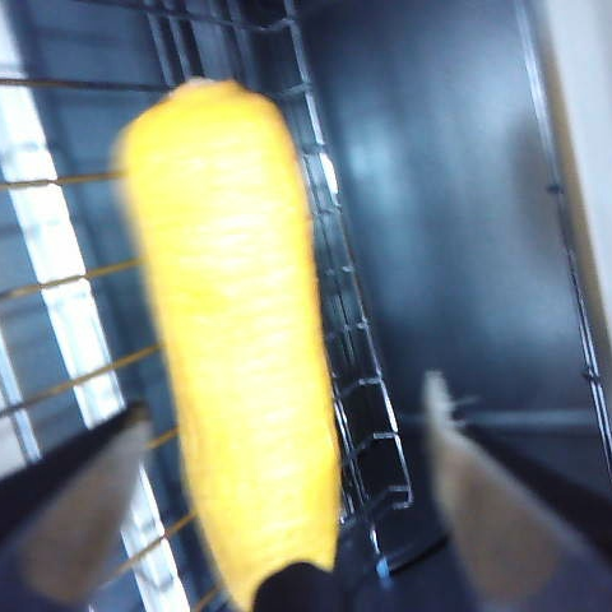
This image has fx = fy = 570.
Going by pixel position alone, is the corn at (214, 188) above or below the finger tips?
above
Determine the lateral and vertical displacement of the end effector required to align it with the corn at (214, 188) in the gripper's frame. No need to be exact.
2 centimeters left, 5 centimeters up
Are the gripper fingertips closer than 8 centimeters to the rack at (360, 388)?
nope
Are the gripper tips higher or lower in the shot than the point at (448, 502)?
higher
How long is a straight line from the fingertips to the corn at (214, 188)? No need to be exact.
5 centimeters
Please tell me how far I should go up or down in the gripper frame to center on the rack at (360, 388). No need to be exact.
7 centimeters down
